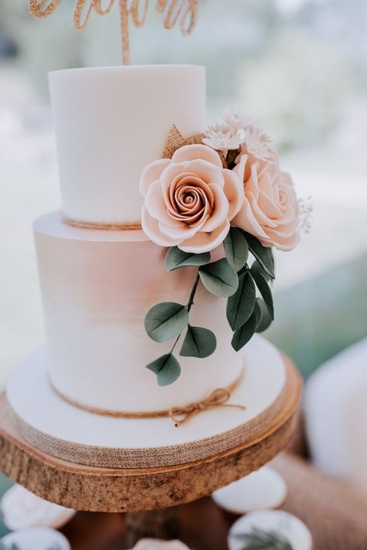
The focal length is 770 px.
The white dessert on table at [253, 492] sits 886 millimeters from the camera.
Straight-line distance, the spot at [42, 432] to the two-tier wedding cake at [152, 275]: 165 millimeters.
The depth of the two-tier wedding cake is 626 millimeters.
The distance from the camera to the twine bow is 674 millimeters.
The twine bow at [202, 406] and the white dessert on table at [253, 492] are 259 millimeters apart.
